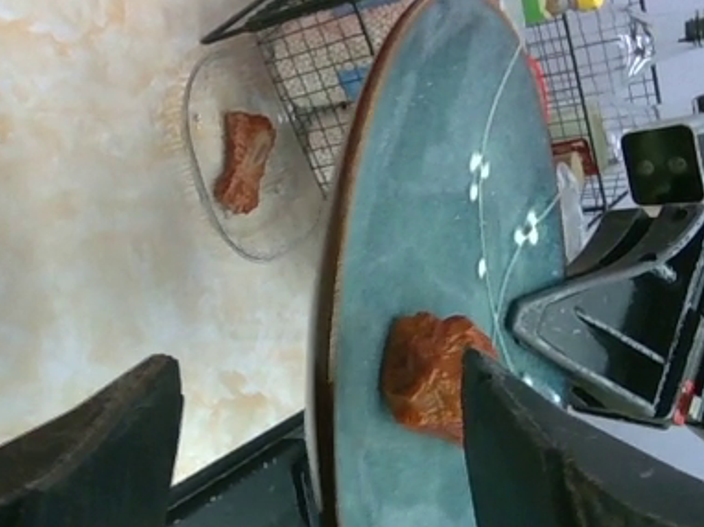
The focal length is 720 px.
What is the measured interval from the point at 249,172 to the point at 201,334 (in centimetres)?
11.5

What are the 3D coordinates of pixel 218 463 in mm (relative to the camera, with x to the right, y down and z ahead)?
(-84, 126, 448)

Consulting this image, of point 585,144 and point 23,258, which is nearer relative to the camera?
point 23,258

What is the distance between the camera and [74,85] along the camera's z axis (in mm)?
377

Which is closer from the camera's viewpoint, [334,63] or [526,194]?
[526,194]

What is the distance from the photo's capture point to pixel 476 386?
5.24 inches

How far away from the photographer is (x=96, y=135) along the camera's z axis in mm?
386

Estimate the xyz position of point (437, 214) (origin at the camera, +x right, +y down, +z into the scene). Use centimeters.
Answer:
(2.6, -1.5, 22.0)

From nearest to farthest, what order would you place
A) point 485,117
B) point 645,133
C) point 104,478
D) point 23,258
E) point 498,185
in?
point 104,478, point 485,117, point 498,185, point 23,258, point 645,133

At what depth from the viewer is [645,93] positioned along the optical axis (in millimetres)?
588

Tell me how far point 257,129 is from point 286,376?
0.176m

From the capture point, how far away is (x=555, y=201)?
0.970 feet

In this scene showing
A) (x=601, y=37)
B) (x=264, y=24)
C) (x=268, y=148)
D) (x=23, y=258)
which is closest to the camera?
(x=23, y=258)

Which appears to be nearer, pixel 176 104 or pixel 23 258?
pixel 23 258

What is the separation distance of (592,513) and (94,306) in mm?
338

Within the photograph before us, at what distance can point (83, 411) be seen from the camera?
10.6 centimetres

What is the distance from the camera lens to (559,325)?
29.1cm

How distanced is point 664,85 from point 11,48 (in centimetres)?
60.7

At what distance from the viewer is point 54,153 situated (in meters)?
0.361

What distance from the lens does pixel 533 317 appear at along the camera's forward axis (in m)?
0.280

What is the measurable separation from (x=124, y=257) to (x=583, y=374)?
0.809 feet

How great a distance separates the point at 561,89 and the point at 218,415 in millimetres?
355

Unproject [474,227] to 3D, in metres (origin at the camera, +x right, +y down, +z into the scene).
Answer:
(0.042, -0.012, 0.249)
